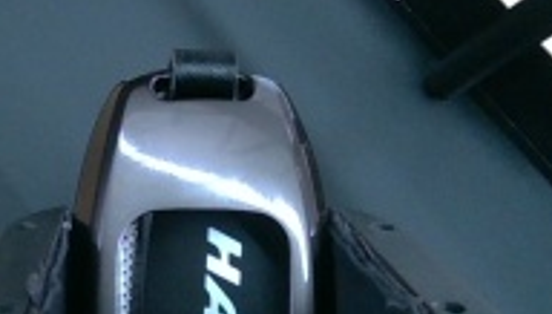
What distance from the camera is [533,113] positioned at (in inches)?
8.18

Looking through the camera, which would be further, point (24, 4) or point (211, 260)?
point (24, 4)

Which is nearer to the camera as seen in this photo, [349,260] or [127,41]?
[349,260]

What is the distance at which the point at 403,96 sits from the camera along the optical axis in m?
0.212

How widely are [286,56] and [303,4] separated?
1.9 centimetres

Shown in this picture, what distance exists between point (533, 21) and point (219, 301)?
12.8 centimetres

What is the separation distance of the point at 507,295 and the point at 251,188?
0.146 m

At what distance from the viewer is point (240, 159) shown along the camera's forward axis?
0.279ft

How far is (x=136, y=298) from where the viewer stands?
79 mm

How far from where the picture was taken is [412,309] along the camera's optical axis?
71mm

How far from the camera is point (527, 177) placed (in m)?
0.215

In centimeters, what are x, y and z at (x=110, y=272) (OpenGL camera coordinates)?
(-2.2, -1.5, -7.9)

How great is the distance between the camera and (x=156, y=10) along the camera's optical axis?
0.200m

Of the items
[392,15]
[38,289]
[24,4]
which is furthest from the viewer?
[392,15]

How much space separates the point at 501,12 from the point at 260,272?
0.139m

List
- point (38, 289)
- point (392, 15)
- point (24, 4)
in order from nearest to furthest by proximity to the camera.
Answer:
point (38, 289)
point (24, 4)
point (392, 15)

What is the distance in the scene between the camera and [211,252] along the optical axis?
8.0 cm

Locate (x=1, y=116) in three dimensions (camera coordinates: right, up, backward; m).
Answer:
(-0.083, 0.013, -0.180)

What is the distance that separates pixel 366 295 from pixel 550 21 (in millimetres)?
117

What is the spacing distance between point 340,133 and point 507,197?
0.181ft

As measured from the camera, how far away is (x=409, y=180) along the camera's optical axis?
0.675ft

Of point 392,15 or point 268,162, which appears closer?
point 268,162

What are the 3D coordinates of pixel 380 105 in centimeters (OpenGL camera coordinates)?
(3.2, 1.6, -21.0)
